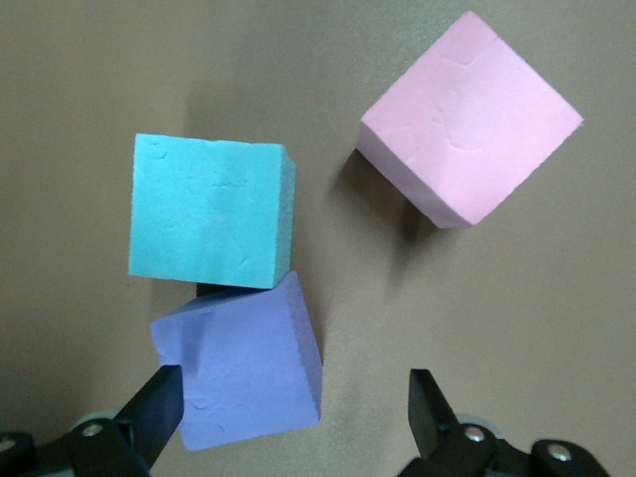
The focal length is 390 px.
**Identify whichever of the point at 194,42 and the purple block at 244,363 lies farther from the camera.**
The point at 194,42 is deeper.

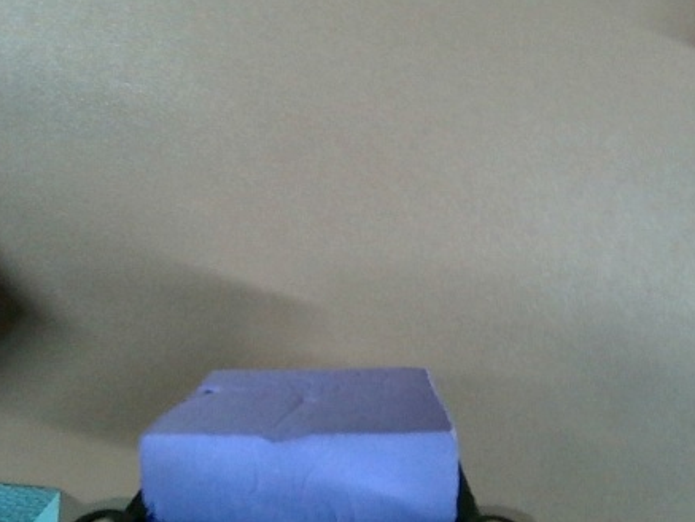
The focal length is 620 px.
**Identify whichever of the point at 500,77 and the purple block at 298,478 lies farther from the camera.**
The point at 500,77 is deeper.

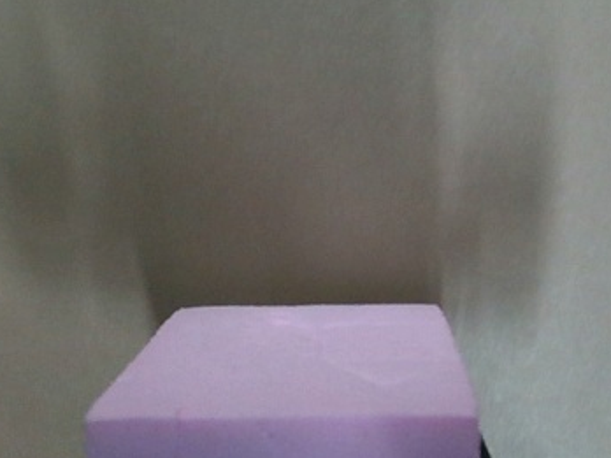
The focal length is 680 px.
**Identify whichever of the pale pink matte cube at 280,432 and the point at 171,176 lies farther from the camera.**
The point at 171,176 is deeper.

